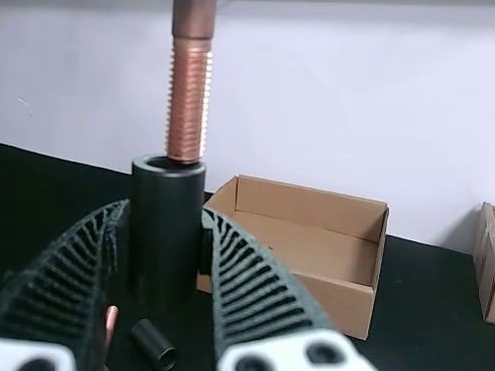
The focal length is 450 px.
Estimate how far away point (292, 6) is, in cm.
45.3
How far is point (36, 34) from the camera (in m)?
0.608
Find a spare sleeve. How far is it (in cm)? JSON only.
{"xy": [155, 343], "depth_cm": 30.0}
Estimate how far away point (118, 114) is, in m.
0.577
